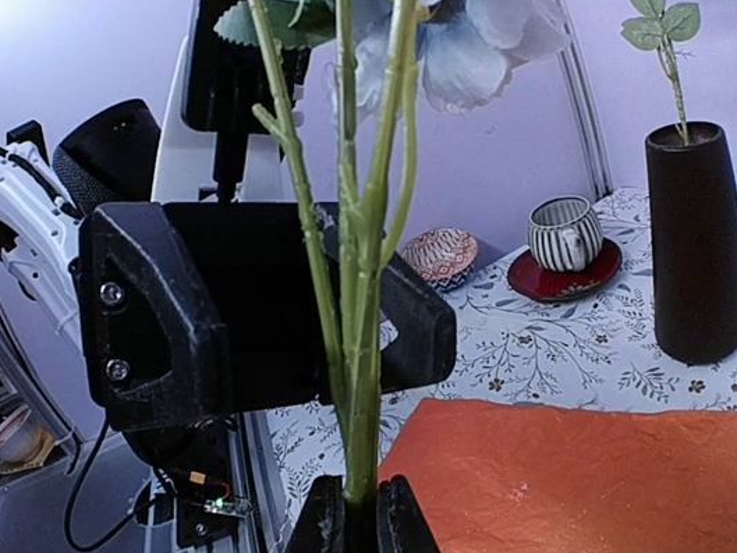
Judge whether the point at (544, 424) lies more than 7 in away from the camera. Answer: yep
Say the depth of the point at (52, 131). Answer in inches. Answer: Looks like 20.4 in.
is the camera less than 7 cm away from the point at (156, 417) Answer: nope
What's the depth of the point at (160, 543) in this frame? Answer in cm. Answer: Around 42.1 cm.
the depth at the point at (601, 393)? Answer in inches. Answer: Estimated at 16.0 in.
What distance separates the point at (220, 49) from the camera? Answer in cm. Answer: Roughly 13.0 cm.
